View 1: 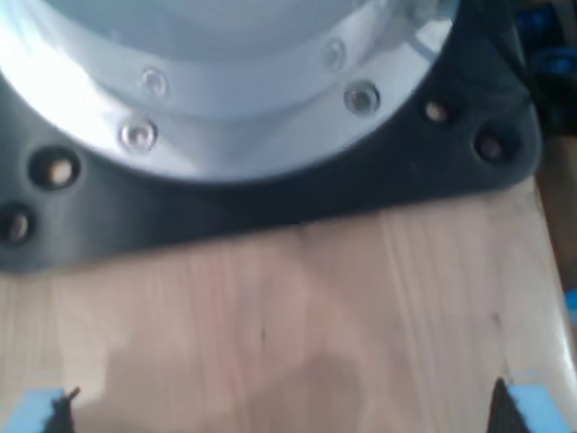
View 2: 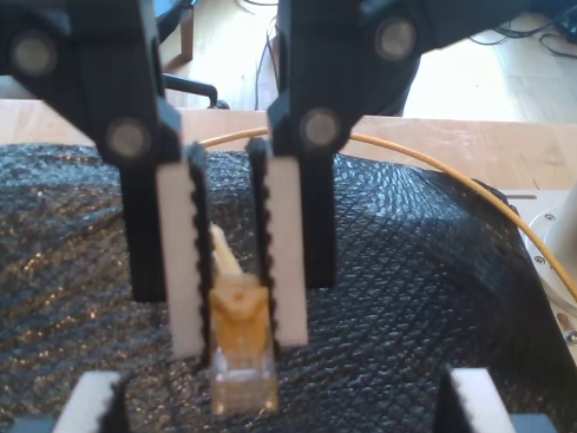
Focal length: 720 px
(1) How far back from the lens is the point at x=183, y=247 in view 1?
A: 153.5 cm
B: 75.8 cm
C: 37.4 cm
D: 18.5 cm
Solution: D
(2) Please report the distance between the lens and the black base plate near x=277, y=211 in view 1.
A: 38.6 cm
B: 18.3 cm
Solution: B
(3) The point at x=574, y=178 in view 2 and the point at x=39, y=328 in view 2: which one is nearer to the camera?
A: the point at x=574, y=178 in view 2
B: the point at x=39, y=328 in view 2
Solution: B
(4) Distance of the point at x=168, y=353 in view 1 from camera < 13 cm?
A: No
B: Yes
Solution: A
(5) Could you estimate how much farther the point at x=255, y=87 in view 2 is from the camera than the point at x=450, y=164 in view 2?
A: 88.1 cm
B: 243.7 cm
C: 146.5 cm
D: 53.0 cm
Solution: C
